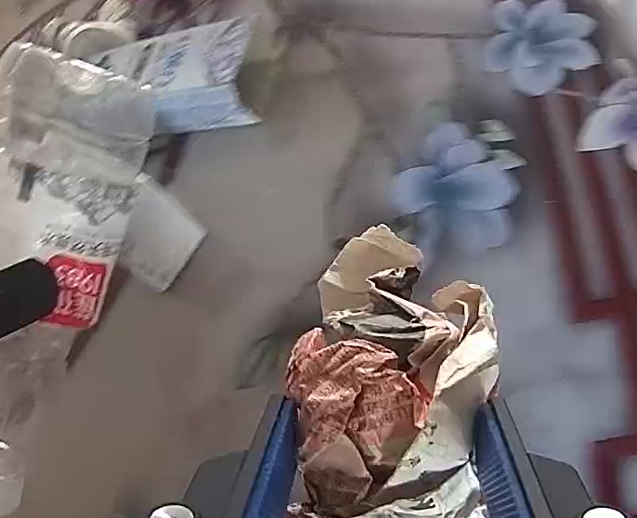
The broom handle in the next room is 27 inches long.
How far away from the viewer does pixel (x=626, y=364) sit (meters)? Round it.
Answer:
It's about 0.18 m away.
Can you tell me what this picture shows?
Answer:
A gripper with blue-lined jaws holds a crumpled piece of printed paper or wrapping above a flower-patterned surface, with more packaging lying to the left.
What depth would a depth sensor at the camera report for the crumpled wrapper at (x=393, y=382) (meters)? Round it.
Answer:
The depth is 0.11 m.
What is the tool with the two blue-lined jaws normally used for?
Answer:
Gripping and picking things up
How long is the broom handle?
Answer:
27 inches
